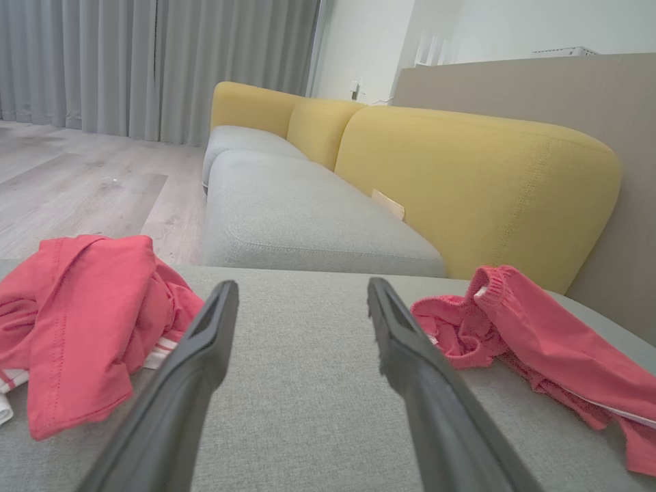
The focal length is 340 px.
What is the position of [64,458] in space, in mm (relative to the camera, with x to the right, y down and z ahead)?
(-161, 130, 180)

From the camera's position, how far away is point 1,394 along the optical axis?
0.194m

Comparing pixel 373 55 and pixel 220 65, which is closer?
pixel 373 55

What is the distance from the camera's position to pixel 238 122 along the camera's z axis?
269.6cm

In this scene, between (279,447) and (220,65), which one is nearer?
(279,447)

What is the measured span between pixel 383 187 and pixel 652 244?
74.2 centimetres

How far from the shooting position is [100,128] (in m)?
3.076

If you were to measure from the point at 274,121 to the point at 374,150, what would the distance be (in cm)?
165.5

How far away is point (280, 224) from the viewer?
2.397 feet

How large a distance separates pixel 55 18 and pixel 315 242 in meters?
3.629

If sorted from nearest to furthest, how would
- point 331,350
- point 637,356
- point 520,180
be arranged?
1. point 331,350
2. point 637,356
3. point 520,180

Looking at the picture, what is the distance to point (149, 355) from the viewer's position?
0.254 m

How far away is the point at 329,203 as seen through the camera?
3.043 ft

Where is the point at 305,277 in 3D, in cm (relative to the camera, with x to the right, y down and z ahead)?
(-3.3, 4.7, 49.1)

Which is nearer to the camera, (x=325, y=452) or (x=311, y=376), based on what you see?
(x=325, y=452)

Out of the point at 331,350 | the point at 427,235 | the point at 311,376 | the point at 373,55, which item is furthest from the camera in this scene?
the point at 373,55

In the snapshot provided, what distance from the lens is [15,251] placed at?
990 millimetres

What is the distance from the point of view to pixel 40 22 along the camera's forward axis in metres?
2.652

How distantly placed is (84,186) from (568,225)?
6.741ft

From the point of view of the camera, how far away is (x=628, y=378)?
0.298 metres

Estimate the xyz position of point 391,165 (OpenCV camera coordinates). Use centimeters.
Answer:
(22.4, -28.4, 122.0)

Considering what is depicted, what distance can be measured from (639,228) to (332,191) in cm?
76.5

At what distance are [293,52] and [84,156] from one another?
2.237m
